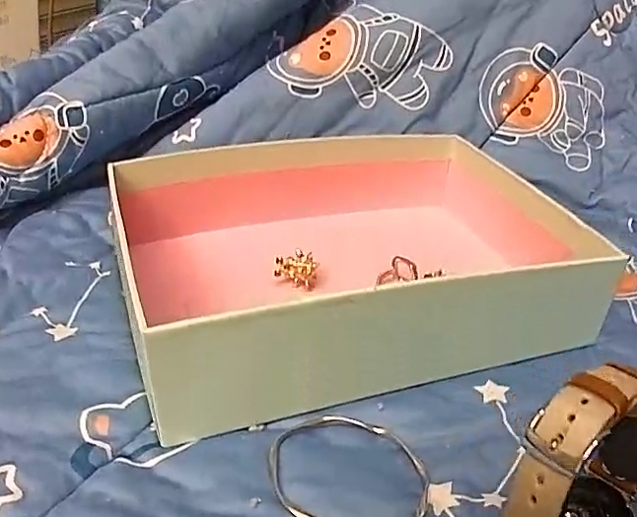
So which is further, point (x=551, y=439) or point (x=125, y=163)?
point (x=125, y=163)
How far away does point (x=219, y=27) sit from the point where this was shot, in meters? Just the number.
0.382
Depth to point (x=537, y=232), please. Use meters. Just the number.
0.296
Tell me: point (x=519, y=35) or point (x=230, y=180), which is nearer the camera?
point (x=230, y=180)
Report the depth value at point (x=592, y=103). Use meters. Just the number.
0.415
